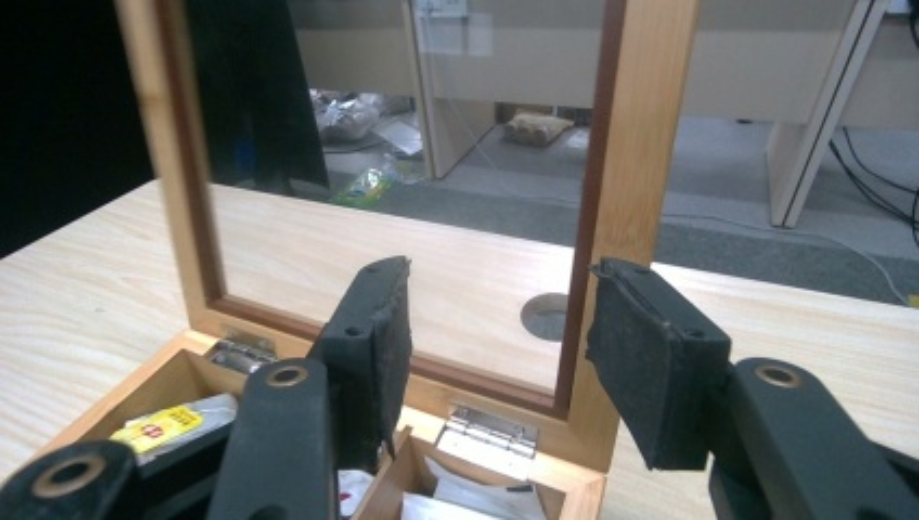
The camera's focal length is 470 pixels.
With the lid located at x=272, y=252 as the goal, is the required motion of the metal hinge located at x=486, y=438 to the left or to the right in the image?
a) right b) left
b)
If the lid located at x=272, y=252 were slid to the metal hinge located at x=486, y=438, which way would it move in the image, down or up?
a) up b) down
b)
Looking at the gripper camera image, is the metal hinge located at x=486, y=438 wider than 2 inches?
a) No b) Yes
a)
